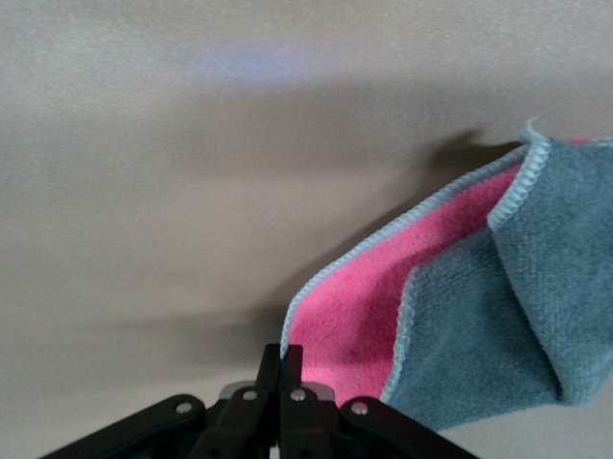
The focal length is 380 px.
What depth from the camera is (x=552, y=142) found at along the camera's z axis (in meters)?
0.12

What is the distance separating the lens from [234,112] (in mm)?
135

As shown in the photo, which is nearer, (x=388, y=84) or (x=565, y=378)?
(x=388, y=84)

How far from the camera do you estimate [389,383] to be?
15.4 centimetres

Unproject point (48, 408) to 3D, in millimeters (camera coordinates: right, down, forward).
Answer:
(-123, 85, 178)

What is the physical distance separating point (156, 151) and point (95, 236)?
0.04 metres

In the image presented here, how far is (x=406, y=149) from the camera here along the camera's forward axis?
14.5cm

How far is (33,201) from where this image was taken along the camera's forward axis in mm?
142

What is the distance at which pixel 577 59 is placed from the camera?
13.7 centimetres

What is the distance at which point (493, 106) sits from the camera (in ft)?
0.46

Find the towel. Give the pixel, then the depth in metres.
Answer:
(503, 289), 0.150 metres

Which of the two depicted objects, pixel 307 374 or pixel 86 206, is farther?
pixel 307 374

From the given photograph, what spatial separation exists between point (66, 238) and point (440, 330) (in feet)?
0.51

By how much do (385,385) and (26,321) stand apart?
0.509 feet

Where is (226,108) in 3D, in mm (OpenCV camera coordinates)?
(-29, -43, 135)

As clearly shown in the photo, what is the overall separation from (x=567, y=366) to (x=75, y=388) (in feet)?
0.71

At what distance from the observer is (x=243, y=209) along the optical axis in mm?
149

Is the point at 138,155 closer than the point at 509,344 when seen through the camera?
Yes
